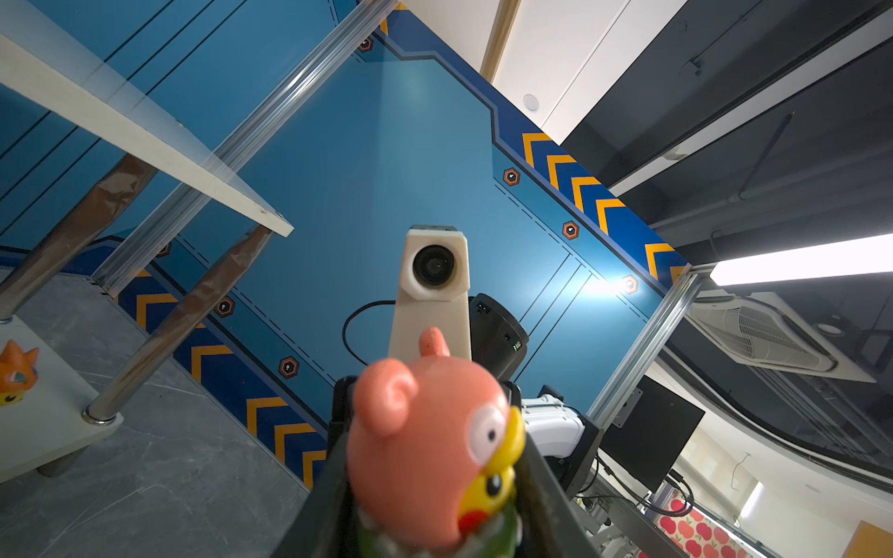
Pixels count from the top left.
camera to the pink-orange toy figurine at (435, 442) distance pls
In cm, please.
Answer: 6.3cm
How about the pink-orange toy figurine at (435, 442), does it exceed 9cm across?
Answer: No
